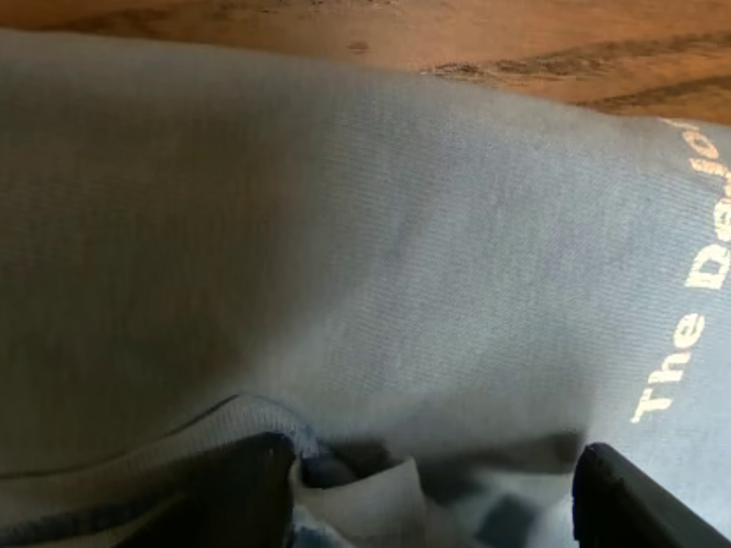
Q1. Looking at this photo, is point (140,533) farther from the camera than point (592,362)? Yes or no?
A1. no

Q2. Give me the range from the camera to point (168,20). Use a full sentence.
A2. The photo places point (168,20) at a depth of 8.8 cm.

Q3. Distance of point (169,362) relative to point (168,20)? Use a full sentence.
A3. distance from point (168,20) to point (169,362) is roughly 5.0 cm

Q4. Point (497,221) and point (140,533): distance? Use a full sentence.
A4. Measured point to point, point (497,221) and point (140,533) are 5.9 cm apart.

